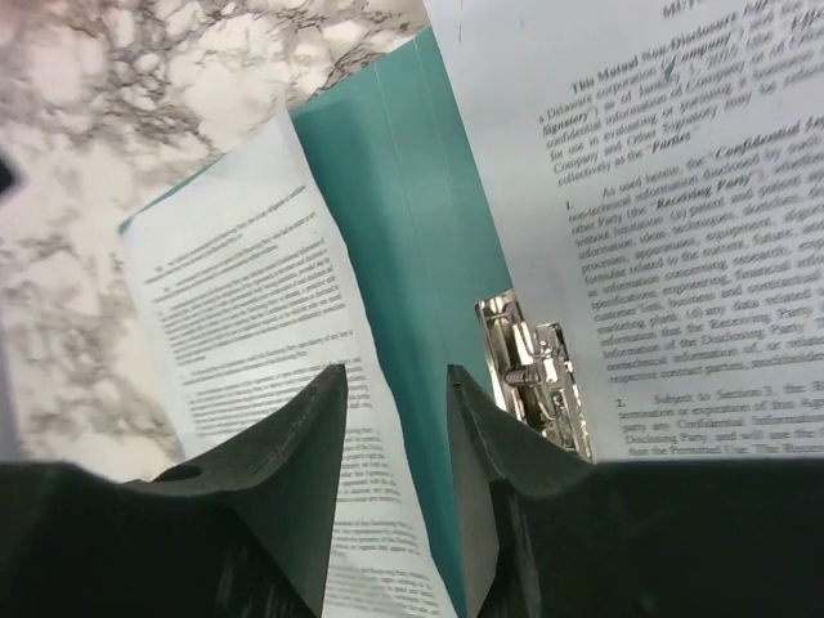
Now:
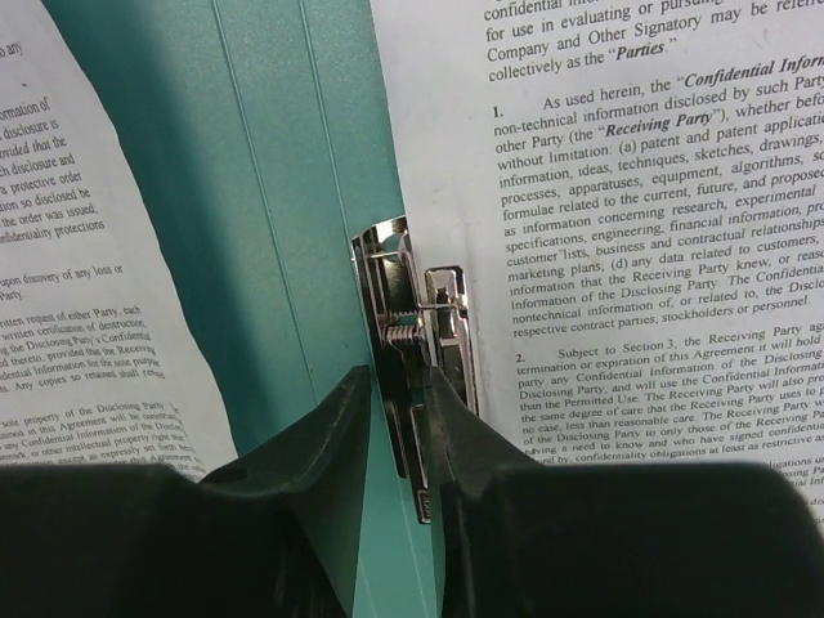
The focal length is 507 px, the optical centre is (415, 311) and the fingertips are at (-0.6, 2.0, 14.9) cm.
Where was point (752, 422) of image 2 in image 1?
out of view
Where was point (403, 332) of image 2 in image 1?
[517, 377]
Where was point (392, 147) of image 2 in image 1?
[497, 239]
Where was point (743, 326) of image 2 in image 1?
out of view
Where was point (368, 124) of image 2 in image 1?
[482, 227]
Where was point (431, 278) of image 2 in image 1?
[536, 333]
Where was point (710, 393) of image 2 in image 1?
out of view
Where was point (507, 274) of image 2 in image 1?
[597, 328]
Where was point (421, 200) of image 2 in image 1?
[523, 274]
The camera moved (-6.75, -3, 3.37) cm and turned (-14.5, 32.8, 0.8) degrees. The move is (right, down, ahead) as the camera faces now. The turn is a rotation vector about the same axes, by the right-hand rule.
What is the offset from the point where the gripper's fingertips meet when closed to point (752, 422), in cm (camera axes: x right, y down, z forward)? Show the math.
Same point in image 1: out of view, so can't triangulate
Estimated depth ≈ 15.8 cm
Right of the camera ≈ 10.7 cm
Down from the camera ≈ 3.5 cm
From the fingertips = (right, down, depth) − fingertips = (10.7, 3.5, 15.8) − (-0.6, 2.0, 14.9) = (11.3, 1.5, 0.9) cm
Would the fingertips close on that exact spot? no
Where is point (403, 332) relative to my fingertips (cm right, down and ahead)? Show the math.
Same point in image 1: (517, 377)
Lens distortion: small
With the camera's turn undone = (517, 377) rotated by (14.5, -32.8, -0.8) degrees = (214, 245)
Parallax in x = 214 − 403 = -189 px
Pixels from centre = 214 − 415 = -201 px
Depth = (focal length × move right − pixels from centre × move ahead) ÷ parallax = (507 × (-6.75) − (-201) × 3.37) ÷ (-189) = (-3422.25 − (-677.37)) ÷ (-189) = -2744.88 ÷ (-189) = 14.5 cm
Right of the camera = (x − centre x) × depth ÷ focal length = (403 − 415) × 14.5 ÷ 507 = -0.3 cm
Down from the camera = (y − centre y) × depth ÷ focal length = (332 − 311) × 14.5 ÷ 507 = 0.6 cm
From the fingertips = (right, down, depth) − fingertips = (-0.3, 0.6, 14.5) − (-0.6, 2.0, 14.9) = (0.3, -1.4, -0.4) cm
Would the fingertips close on that exact spot? maybe
